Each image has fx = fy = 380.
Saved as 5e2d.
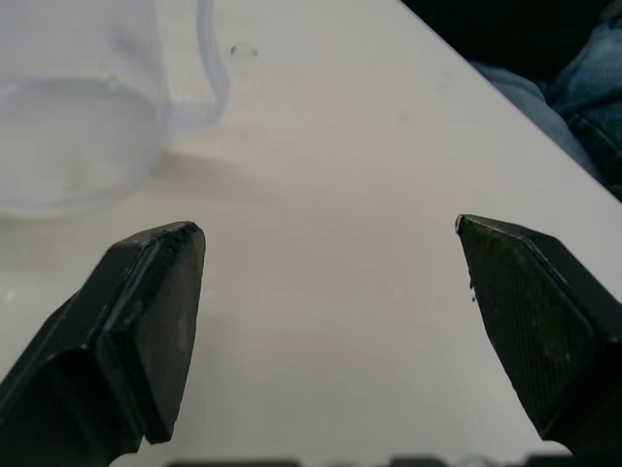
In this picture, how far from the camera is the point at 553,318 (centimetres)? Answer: Around 6.3 centimeters.
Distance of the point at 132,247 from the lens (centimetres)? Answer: Depth: 7.1 centimeters.
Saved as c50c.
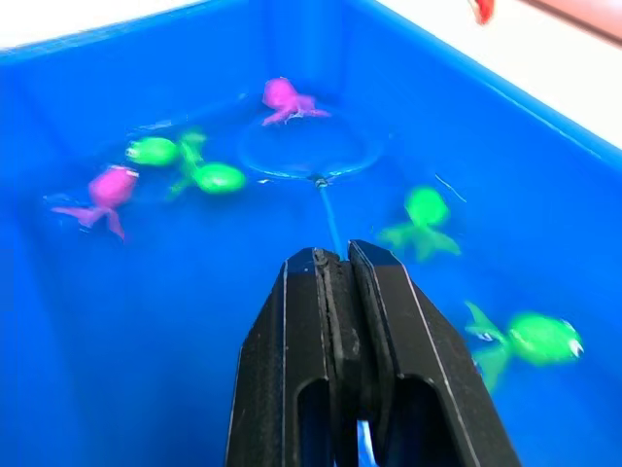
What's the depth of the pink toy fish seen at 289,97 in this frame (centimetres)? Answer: 23.0 centimeters or so.
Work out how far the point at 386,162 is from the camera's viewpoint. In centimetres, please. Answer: Maybe 20.6 centimeters.
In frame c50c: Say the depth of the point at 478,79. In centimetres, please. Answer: Close to 15.2 centimeters.
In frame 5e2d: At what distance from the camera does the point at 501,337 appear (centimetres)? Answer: It's roughly 7.9 centimeters from the lens.
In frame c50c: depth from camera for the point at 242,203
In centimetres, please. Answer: Estimated at 19.1 centimeters.
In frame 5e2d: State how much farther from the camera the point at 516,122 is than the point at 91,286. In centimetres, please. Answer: Roughly 20.8 centimeters farther from the camera.
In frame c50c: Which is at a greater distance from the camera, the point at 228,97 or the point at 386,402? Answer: The point at 228,97 sits farther back.
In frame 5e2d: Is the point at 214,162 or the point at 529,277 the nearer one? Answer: That would be the point at 529,277.
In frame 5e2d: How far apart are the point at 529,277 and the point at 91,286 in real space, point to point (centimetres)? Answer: Straight line: 7.6 centimeters.
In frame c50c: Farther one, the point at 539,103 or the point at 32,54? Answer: The point at 32,54 is more distant.
